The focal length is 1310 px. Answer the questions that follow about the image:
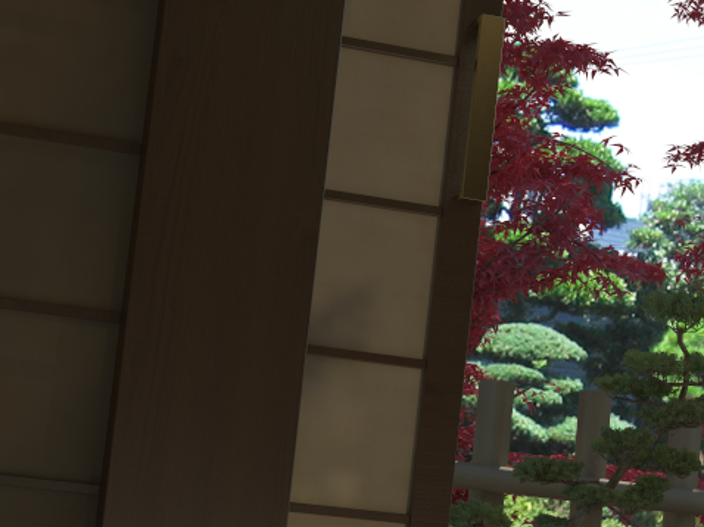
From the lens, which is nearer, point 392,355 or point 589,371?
point 392,355

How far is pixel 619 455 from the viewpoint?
424cm

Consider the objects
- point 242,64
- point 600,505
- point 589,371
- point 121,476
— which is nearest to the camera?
point 121,476

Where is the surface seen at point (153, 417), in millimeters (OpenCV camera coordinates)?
(-274, 212, 1784)

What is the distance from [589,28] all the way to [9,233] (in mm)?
7748

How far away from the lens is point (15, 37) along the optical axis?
1884mm

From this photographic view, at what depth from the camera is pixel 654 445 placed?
28.8 feet

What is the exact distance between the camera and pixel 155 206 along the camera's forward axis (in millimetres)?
1819

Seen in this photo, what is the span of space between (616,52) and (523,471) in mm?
5422

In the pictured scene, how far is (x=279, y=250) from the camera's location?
1860mm

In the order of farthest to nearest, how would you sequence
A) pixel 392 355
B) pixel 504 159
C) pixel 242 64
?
pixel 504 159 > pixel 392 355 > pixel 242 64

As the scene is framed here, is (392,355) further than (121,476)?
Yes

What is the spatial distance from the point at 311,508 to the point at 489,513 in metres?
2.28

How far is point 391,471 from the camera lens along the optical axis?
81.9 inches

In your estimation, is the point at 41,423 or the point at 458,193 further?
the point at 458,193

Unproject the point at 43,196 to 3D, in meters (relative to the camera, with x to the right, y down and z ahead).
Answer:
(-0.44, -0.10, 1.87)

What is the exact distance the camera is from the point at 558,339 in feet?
29.0

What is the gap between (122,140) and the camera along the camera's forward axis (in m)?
1.91

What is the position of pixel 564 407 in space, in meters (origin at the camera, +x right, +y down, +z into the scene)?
(1.41, 0.96, 8.77)

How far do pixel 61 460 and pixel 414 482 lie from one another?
576 millimetres

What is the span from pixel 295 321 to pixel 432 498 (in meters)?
0.42

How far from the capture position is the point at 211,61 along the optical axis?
1.86m

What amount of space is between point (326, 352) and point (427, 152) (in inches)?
14.6
